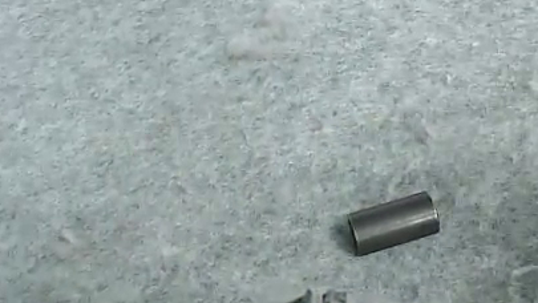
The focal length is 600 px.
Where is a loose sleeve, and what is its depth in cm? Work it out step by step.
Position in the image: (392, 223)
Edge pixels: (352, 235), (436, 210)
Span in the image = √((436 - 352)² + (235 - 210)²) = 88 px
True span ≈ 3.3 cm
Distance = focal length · true span / span in the image = 600 · 3.3 / 88 = 22.5 cm
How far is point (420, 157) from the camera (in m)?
0.26
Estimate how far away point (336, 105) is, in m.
0.28
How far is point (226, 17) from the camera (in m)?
0.32
